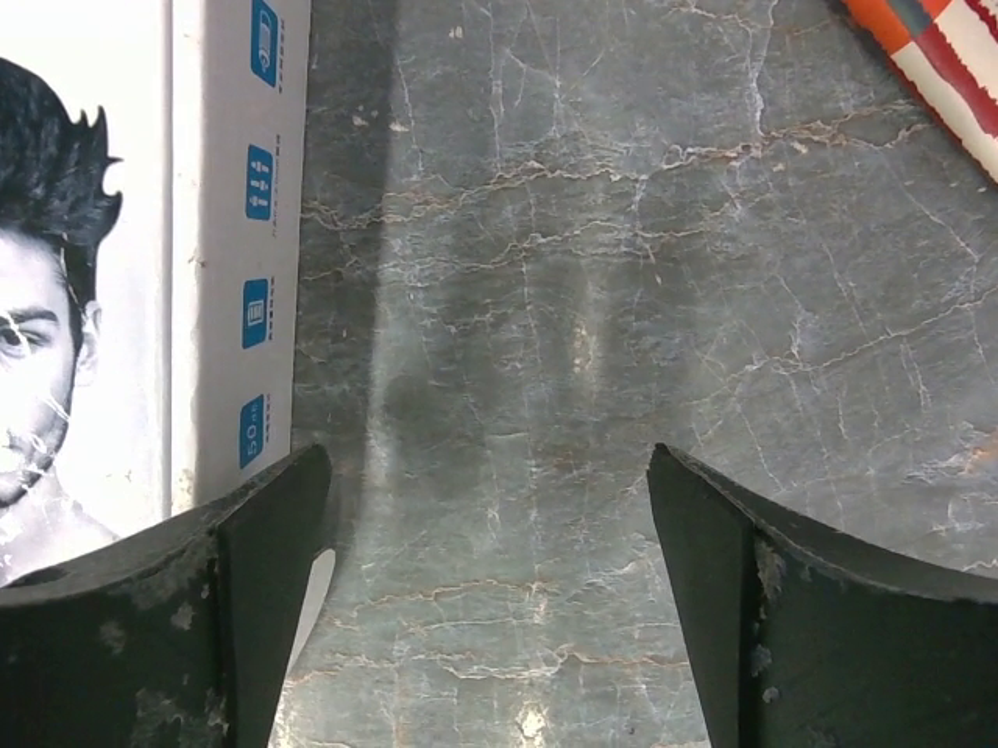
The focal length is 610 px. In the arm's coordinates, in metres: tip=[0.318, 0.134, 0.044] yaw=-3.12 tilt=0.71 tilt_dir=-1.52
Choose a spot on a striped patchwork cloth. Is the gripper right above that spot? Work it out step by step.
Striped patchwork cloth: pixel (941, 42)
Going straight down, the gripper lands at: (491, 427)
Error right in the picture ~ 0.109 m
Error up in the picture ~ 0.100 m
Picture right, in the arm's axes = (cos(yaw), sin(yaw)) = (cos(-3.12), sin(-3.12)) = (-1.000, -0.022)
Picture up, in the arm's axes = (-sin(yaw), cos(yaw)) = (0.022, -1.000)
Move = error right * picture right + error up * picture up = 0.109 * (-1.000, -0.022) + 0.100 * (0.022, -1.000) = (-0.107, -0.102) m
Target = tip + move = (0.318, 0.134) + (-0.107, -0.102) = (0.211, 0.032) m
Distance to move = sqrt((-0.107)**2 + (-0.102)**2) = 0.148 m
Lined up (within 0.02 m)? 0.148 >= 0.02, so no
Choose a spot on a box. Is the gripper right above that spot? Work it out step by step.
Box: pixel (153, 116)
Going straight down, the gripper lands at: (491, 427)
Error right in the picture ~ -0.058 m
Error up in the picture ~ 0.073 m
Picture right, in the arm's axes = (cos(yaw), sin(yaw)) = (cos(-3.12), sin(-3.12)) = (-1.000, -0.022)
Picture up, in the arm's axes = (-sin(yaw), cos(yaw)) = (0.022, -1.000)
Move = error right * picture right + error up * picture up = -0.058 * (-1.000, -0.022) + 0.073 * (0.022, -1.000) = (0.060, -0.072) m
Target = tip + move = (0.318, 0.134) + (0.060, -0.072) = (0.378, 0.062) m
Distance to move = sqrt(0.060**2 + (-0.072)**2) = 0.094 m
Lined up (within 0.02 m)? 0.094 >= 0.02, so no
